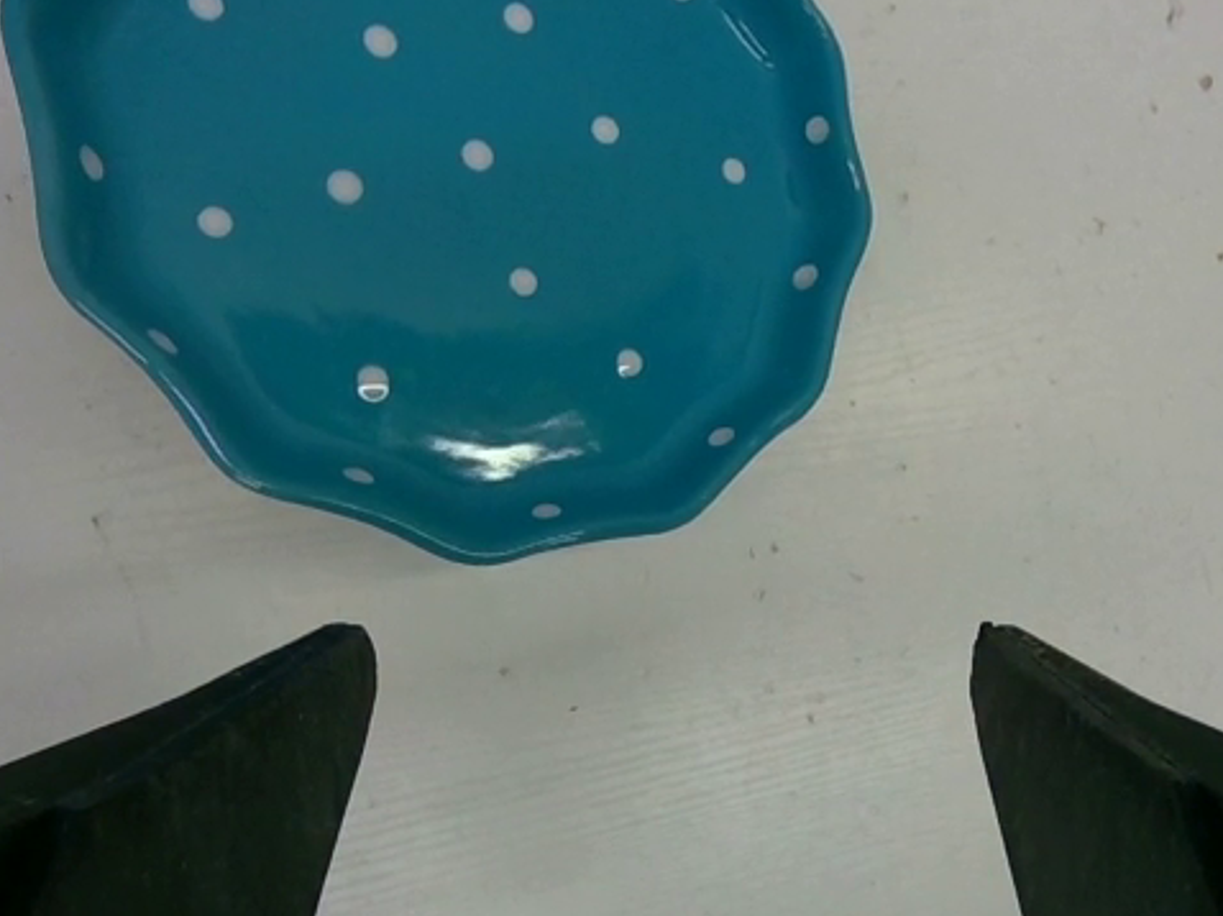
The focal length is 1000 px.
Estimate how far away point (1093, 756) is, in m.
0.103
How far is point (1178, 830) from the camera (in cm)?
8.5
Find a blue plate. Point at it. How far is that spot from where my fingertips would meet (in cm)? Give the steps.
Where the fingertips would meet: at (668, 646), depth ≈ 14.9 cm
Blue plate: at (433, 203), depth ≈ 23.4 cm
Forward = object depth − fingertip depth = 23.4 − 14.9 = 8.5 cm
Right of the fingertips ≈ -5.9 cm
Down from the fingertips ≈ -9.4 cm
Distance = √(forward² + right² + down²) = √(8.5² + (-5.9)² + (-9.4)²) = 14.0 cm
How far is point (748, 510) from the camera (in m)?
0.323
